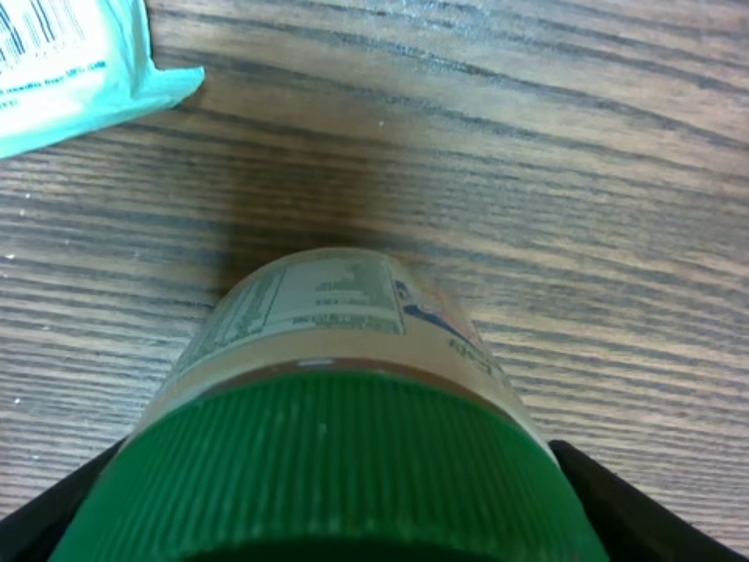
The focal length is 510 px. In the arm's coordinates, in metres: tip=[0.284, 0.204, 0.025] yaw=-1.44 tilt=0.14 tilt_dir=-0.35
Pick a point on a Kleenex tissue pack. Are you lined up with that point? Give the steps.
Kleenex tissue pack: pixel (2, 75)
Where the gripper would land: (352, 380)
Gap right in the image ≈ -0.058 m
Gap up in the image ≈ 0.069 m
Image right, in the arm's axes = (cos(yaw), sin(yaw)) = (cos(-1.44), sin(-1.44)) = (0.130, -0.991)
Image up, in the arm's axes = (-sin(yaw), cos(yaw)) = (0.991, 0.130)
Move = gap right × image right + gap up × image up = -0.058 × (0.130, -0.991) + 0.069 × (0.991, 0.130) = (0.061, 0.066) m
New position = tip + move = (0.284, 0.204) + (0.061, 0.066) = (0.345, 0.270) m
Distance to move = √(0.061² + 0.066²) = 0.090 m
Lined up (within 0.02 m)? 0.090 ≥ 0.02, so no
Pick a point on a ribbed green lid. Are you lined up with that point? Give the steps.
Ribbed green lid: pixel (314, 465)
Where the gripper would land: (352, 380)
Gap right in the image ≈ -0.007 m
Gap up in the image ≈ 0.027 m, after correcting for the viewing angle (in raw pixels, the point is below the landing spot)
Image right, in the arm's axes = (cos(yaw), sin(yaw)) = (cos(-1.44), sin(-1.44)) = (0.130, -0.991)
Image up, in the arm's axes = (-sin(yaw), cos(yaw)) = (0.991, 0.130)
Move = gap right × image right + gap up × image up = -0.007 × (0.130, -0.991) + 0.027 × (0.991, 0.130) = (0.026, 0.010) m
New position = tip + move = (0.284, 0.204) + (0.026, 0.010) = (0.310, 0.214) m
Distance to move = √(0.026² + 0.010²) = 0.028 m
Lined up (within 0.02 m)? 0.028 ≥ 0.02, so no
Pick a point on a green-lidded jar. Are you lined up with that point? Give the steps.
Green-lidded jar: pixel (336, 444)
Where the gripper would land: (352, 380)
Gap right in the image ≈ -0.004 m
Gap up in the image ≈ 0.028 m, after correcting for the viewing angle (in raw pixels, the point is below the landing spot)
Image right, in the arm's axes = (cos(yaw), sin(yaw)) = (cos(-1.44), sin(-1.44)) = (0.130, -0.991)
Image up, in the arm's axes = (-sin(yaw), cos(yaw)) = (0.991, 0.130)
Move = gap right × image right + gap up × image up = -0.004 × (0.130, -0.991) + 0.028 × (0.991, 0.130) = (0.027, 0.008) m
New position = tip + move = (0.284, 0.204) + (0.027, 0.008) = (0.311, 0.212) m
Distance to move = √(0.027² + 0.008²) = 0.028 m
Lined up (within 0.02 m)? 0.028 ≥ 0.02, so no
